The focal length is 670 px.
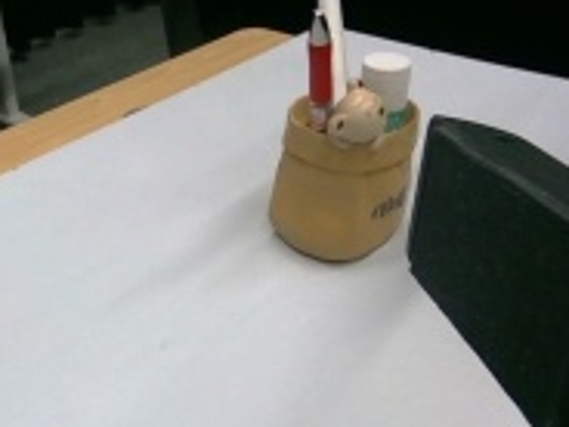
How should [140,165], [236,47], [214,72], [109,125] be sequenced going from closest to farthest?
[140,165], [109,125], [214,72], [236,47]

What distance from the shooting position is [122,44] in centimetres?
254.1

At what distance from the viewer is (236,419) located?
30.6cm

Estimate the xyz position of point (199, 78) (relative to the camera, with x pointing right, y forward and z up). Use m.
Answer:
(-0.086, 0.665, 0.134)

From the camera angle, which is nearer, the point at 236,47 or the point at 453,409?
the point at 453,409

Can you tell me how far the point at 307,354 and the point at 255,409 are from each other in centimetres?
4.4

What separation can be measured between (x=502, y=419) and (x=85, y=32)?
2659 millimetres

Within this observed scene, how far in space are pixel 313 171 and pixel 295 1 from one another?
117.7 centimetres

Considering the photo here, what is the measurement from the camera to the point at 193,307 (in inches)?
14.35

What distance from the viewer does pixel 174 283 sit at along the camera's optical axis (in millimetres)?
382

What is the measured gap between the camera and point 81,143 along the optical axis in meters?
0.518

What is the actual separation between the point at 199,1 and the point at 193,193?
127.5 cm

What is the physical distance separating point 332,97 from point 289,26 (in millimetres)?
1205

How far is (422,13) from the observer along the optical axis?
1222 millimetres

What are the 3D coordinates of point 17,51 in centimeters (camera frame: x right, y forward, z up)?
(-102.2, 242.2, 62.6)

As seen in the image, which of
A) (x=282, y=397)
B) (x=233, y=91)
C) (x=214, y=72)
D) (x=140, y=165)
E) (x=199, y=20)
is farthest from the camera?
(x=199, y=20)

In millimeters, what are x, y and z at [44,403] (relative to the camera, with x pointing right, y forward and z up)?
(-112, 303, -90)

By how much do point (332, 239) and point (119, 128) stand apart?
23.7 cm

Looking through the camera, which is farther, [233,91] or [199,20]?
[199,20]

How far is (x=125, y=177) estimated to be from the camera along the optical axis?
1.558ft

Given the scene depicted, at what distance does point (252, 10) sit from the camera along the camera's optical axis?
1581 mm

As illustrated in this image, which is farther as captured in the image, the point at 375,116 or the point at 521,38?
the point at 521,38

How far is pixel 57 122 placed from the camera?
58.4 centimetres
